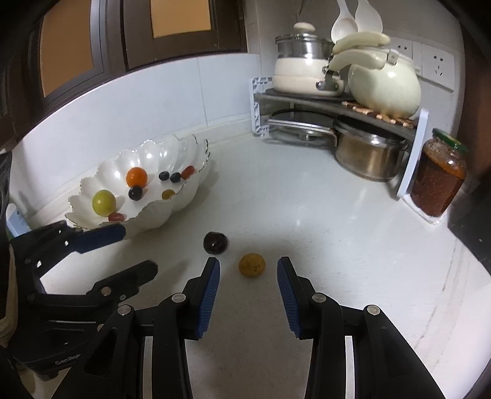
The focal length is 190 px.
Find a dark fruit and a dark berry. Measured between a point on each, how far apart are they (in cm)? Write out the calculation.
Dark fruit: pixel (215, 243), depth ≈ 21.0 cm
Dark berry: pixel (176, 176), depth ≈ 33.2 cm
Offset in the image plane ≈ 13.9 cm
Depth offset = 33.2 - 21.0 = 12.2 cm
Straight-line distance = √(offset in the image plane² + depth offset²) = √(13.9² + 12.2²) = 18.5 cm
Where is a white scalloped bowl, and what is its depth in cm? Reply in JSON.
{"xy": [174, 154], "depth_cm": 36.9}
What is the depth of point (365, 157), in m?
0.292
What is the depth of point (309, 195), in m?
0.293
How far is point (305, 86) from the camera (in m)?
0.310
